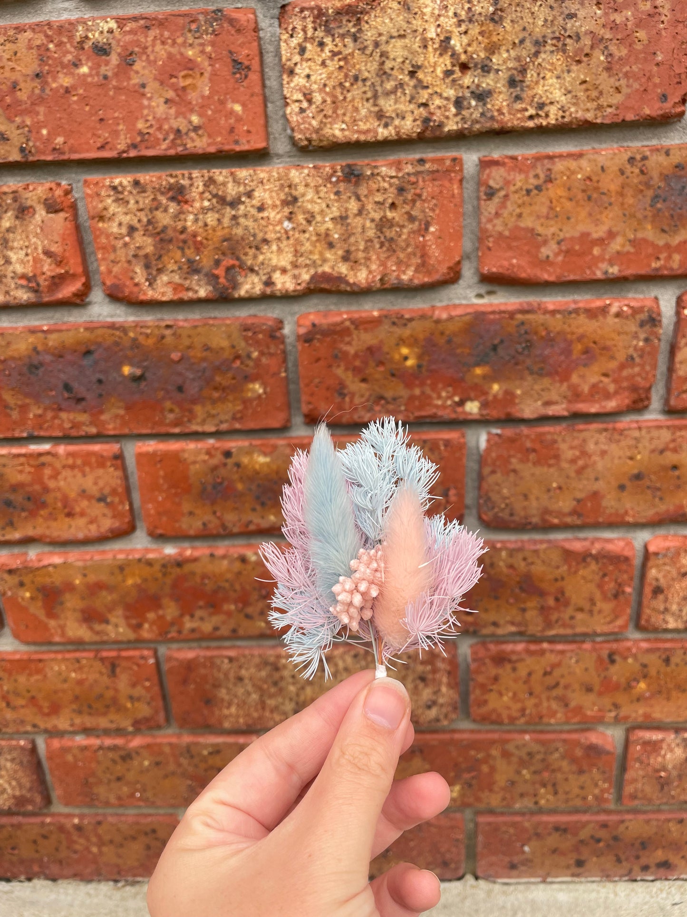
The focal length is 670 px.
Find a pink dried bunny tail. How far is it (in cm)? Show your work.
Location: (402, 565)
Edges: (393, 649), (411, 486)
Size in pixels = sqrt((411 - 393)^2 + (649 - 486)^2) = 164 px
Real size ≈ 5.3 cm
Distance from the camera = focal length * real size / size in pixels = 670 * 5.3 / 164 = 21.7 cm
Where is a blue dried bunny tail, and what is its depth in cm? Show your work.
Location: (329, 514)
Edges: (322, 424), (333, 602)
Size in pixels = sqrt((333 - 322)^2 + (602 - 424)^2) = 178 px
Real size ≈ 5.8 cm
Distance from the camera = focal length * real size / size in pixels = 670 * 5.8 / 178 = 21.8 cm
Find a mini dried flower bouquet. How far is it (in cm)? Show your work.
Location: (367, 551)
Edges: (367, 427), (378, 674)
Size in pixels = sqrt((378 - 367)^2 + (674 - 427)^2) = 247 px
Real size ≈ 8.3 cm
Distance from the camera = focal length * real size / size in pixels = 670 * 8.3 / 247 = 22.5 cm
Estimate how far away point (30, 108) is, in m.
0.25
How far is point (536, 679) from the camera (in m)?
0.30
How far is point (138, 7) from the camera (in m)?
0.25
